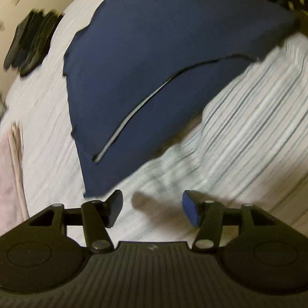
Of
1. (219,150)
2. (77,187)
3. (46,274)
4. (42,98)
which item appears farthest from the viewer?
(42,98)

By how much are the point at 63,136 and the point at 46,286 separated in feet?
1.004

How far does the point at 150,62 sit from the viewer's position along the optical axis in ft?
0.638

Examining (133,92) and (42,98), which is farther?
(42,98)

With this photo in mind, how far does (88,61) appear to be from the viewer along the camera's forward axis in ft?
0.908

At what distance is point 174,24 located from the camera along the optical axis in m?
0.181

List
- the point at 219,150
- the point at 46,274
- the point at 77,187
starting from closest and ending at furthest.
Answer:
the point at 46,274, the point at 219,150, the point at 77,187

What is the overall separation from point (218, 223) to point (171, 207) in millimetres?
95

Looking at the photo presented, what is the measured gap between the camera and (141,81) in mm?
199

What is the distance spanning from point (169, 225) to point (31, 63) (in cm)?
89.8

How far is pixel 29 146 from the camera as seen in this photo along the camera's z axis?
443 millimetres

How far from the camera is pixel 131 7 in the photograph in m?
0.238

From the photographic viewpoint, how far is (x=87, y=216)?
83mm

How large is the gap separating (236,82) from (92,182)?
21.2cm

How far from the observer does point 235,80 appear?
0.461 ft

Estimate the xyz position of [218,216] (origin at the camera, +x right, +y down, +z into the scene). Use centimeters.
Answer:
(3.3, 3.2, 8.2)

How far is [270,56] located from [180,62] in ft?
0.314

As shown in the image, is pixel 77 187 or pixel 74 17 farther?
pixel 74 17

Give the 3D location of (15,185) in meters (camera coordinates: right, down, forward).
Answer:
(-0.430, 0.096, 0.416)

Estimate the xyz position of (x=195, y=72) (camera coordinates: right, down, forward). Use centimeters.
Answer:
(4.2, -8.2, 16.2)

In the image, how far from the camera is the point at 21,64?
0.618 m

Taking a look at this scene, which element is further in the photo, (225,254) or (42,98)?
(42,98)

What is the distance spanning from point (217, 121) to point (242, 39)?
0.303 ft
